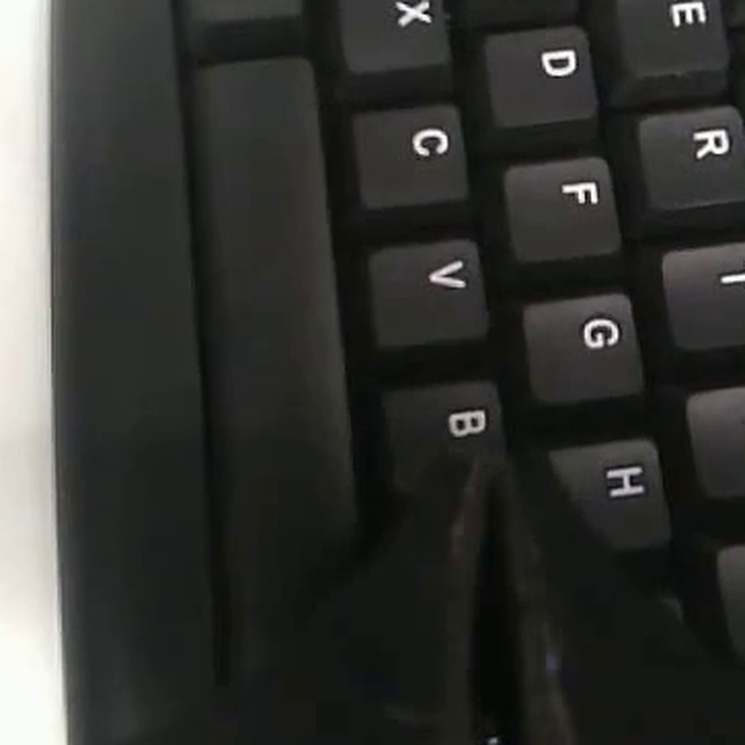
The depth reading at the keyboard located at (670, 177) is 0.134m.
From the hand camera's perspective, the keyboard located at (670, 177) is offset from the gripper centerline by 0.042m up.
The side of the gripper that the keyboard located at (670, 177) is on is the right.
